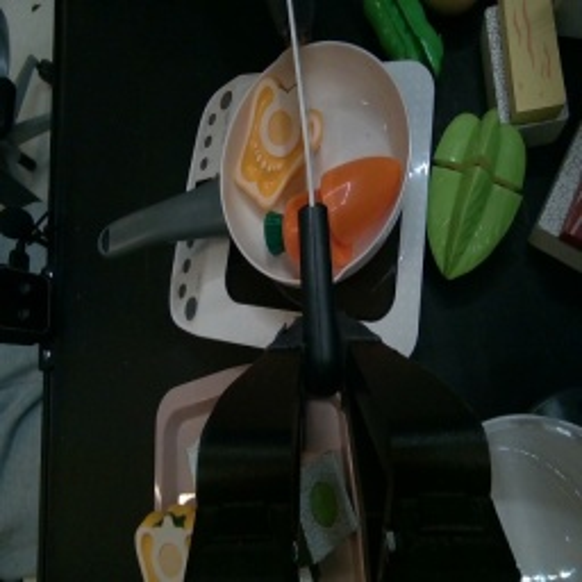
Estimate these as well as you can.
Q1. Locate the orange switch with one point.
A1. Not in view.

Q2. Do you see a carrot anywhere? (Y/N)
A2. Y.

Q3. Distance of the point at [446, 333] relative to the point at [396, 67] in centimeters? Round it. Just the number.
A3. 14

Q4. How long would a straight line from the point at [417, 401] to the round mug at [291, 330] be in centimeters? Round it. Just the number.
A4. No round mug in this image.

